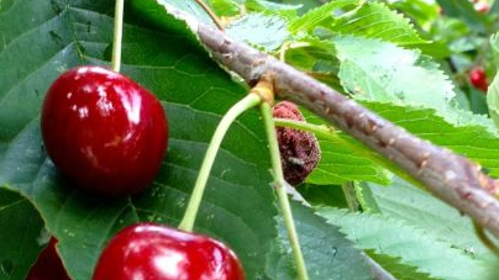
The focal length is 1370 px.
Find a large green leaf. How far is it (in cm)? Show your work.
Location: (152, 58)
Opposite edges: (1, 4), (261, 260)
Size in the image = sqrt((261 - 1)**2 + (260 - 4)**2) = 365 px
Real size ~ 6.1 cm
Depth = focal length * real size / size in the image = 1370 * 6.1 / 365 = 22.9 cm
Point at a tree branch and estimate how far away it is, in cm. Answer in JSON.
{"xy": [379, 138], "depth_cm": 20.3}
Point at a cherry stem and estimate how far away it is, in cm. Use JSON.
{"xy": [283, 196], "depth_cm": 21.9}
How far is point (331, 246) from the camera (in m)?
0.24
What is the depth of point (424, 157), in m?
0.19
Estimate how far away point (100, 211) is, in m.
0.22
